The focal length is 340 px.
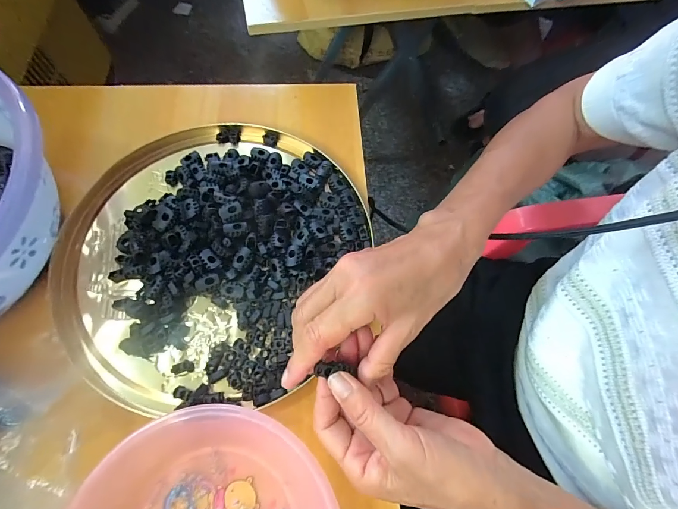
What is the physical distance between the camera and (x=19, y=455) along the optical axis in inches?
9.12

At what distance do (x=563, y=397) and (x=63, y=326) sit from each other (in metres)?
0.44

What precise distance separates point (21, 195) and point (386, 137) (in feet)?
3.01

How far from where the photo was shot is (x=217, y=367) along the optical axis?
297mm

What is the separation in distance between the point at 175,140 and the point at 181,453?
1.025 feet

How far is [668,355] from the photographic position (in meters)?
0.21

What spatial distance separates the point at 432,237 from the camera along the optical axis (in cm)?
23.8

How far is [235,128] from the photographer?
391 millimetres

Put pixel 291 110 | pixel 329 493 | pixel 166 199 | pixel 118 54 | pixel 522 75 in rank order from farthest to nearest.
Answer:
pixel 118 54
pixel 522 75
pixel 291 110
pixel 166 199
pixel 329 493

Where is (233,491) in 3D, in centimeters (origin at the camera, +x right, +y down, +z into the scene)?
(-8.3, 18.6, 26.8)

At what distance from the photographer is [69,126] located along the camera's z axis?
0.41 meters

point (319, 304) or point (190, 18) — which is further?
point (190, 18)

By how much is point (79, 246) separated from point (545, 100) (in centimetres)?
47.3

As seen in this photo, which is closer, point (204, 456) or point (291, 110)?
point (204, 456)

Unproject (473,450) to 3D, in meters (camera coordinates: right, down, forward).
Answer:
(0.085, 0.124, 0.215)

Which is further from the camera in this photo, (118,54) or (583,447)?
(118,54)

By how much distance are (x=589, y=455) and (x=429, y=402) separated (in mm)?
212

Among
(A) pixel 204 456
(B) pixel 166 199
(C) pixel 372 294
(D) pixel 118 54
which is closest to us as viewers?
(C) pixel 372 294

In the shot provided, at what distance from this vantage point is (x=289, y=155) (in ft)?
1.28

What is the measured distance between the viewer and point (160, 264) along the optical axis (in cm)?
31.3

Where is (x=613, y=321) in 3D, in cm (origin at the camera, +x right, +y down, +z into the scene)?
(20.1, 4.9, 24.9)

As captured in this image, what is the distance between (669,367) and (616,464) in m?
0.09

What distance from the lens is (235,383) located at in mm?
292
